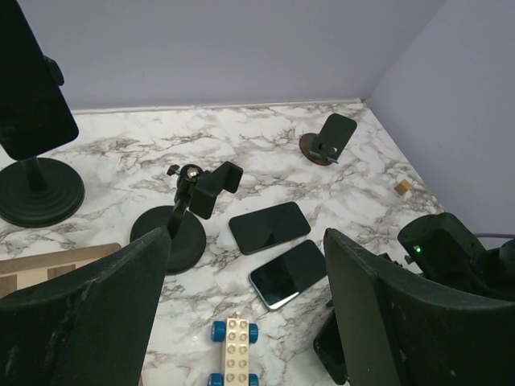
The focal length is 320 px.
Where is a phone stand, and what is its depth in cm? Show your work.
Location: (323, 149)
Endpoints: (313, 162), (338, 114)
Size in the image = sqrt((338 - 313)^2 + (162 - 114)^2) = 54 px
True size: about 11.8 cm
Distance = focal length * true size / size in the image = 320 * 11.8 / 54 = 69.9 cm
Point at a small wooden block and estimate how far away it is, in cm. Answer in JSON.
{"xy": [405, 185], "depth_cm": 74.7}
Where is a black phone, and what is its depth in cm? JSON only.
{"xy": [36, 120], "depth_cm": 31.6}
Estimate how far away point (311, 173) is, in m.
0.687
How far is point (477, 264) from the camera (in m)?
0.363
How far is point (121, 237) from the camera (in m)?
0.463
